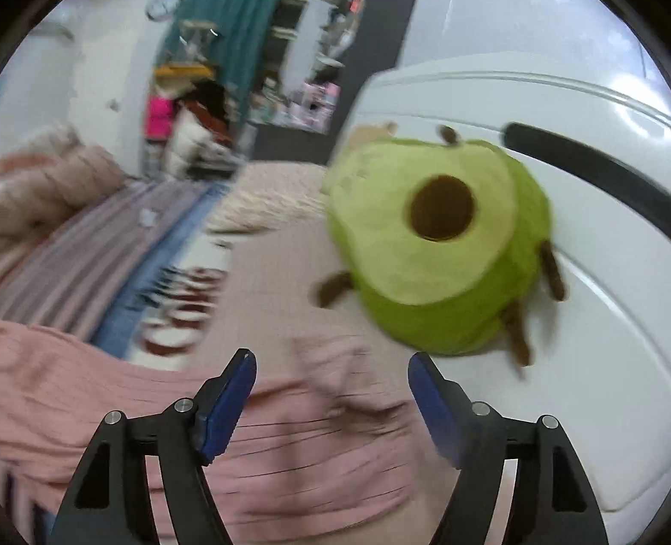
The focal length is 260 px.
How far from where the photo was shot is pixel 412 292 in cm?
27.6

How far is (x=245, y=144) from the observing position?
1.40 m

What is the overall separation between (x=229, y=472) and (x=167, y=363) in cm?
20.1

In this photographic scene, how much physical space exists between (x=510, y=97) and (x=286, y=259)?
1.670 ft

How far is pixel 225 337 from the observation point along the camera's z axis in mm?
274

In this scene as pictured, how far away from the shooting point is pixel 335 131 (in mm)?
1124

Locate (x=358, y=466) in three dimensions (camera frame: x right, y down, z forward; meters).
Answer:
(0.018, 0.143, 0.155)

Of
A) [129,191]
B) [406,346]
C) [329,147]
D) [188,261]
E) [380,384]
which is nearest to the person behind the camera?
[380,384]

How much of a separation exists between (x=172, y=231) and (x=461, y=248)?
636 mm

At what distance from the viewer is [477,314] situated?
0.25 m

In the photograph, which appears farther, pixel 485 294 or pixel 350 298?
pixel 350 298

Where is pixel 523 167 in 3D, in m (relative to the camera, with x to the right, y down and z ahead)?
(0.238, -0.136, 0.251)

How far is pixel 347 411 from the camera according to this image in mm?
203

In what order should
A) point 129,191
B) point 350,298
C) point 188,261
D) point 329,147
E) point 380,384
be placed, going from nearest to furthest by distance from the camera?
point 380,384 → point 350,298 → point 188,261 → point 129,191 → point 329,147

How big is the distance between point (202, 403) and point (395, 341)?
0.845 feet

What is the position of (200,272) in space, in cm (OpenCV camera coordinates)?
(-25.9, -0.3, 45.9)

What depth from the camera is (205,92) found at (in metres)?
1.37

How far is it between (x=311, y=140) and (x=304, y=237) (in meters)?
0.89

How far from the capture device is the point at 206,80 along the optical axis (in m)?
1.34

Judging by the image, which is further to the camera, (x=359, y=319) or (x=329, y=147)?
(x=329, y=147)

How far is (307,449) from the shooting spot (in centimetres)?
16.7

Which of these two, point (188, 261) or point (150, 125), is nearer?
point (188, 261)

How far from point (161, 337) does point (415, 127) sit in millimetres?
729
